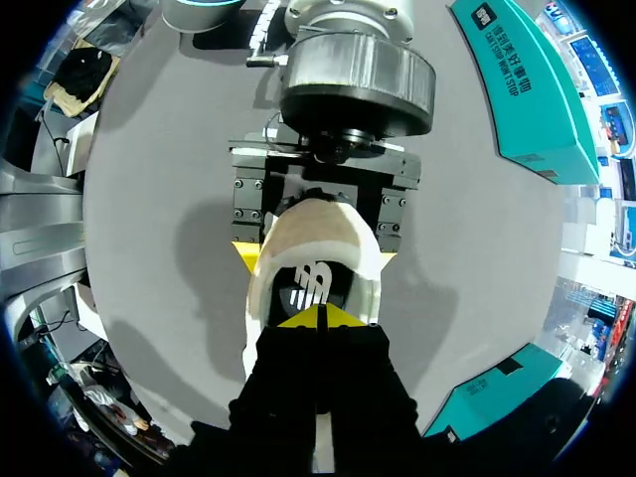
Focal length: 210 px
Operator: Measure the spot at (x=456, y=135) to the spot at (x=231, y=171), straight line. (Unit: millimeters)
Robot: 259 millimeters.
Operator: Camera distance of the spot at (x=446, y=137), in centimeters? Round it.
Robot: 20 centimeters.
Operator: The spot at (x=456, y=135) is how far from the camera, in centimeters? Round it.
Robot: 20 centimeters.
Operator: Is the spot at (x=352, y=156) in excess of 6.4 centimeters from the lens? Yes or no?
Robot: Yes.
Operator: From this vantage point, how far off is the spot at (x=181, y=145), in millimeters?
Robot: 172 millimeters.
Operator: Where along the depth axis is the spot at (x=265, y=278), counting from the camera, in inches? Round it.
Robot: 4 inches.
